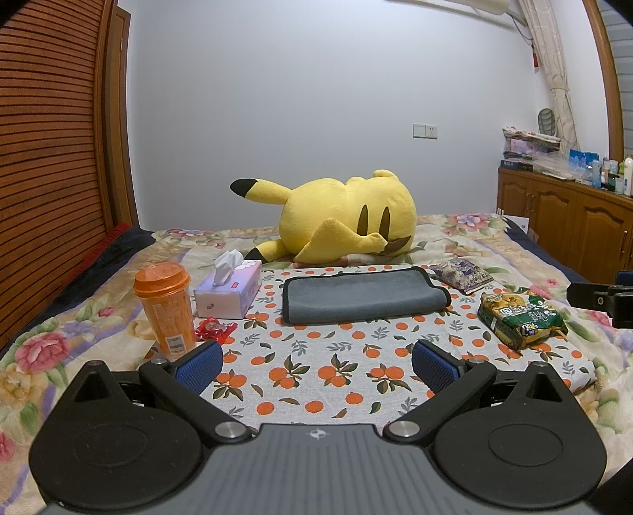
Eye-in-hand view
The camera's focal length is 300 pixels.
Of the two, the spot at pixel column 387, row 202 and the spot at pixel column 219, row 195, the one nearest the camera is the spot at pixel column 387, row 202.
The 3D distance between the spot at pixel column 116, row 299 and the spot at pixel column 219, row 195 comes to 136.6 cm.
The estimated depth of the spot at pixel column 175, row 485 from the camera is 4.0 cm.
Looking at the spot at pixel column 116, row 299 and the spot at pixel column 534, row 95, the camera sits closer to the spot at pixel column 116, row 299.
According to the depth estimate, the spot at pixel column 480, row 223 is 106.5 cm from the camera.
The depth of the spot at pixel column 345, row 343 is 43.6 cm.
